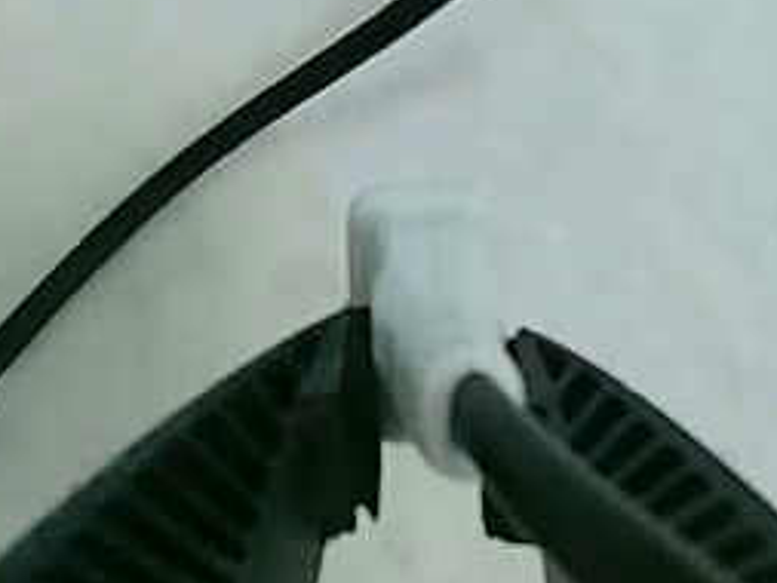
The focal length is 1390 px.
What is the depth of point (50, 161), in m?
0.226
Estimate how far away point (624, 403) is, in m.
0.120
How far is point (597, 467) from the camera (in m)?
0.112
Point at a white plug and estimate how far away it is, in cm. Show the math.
Location: (416, 265)
Endpoints: (374, 345), (499, 315)
Size in the image = √((499 - 374)² + (345 - 315)²) = 129 px
Real size ≈ 1.2 cm
Depth = focal length × real size / size in the image = 1390 × 1.2 / 129 = 12.9 cm
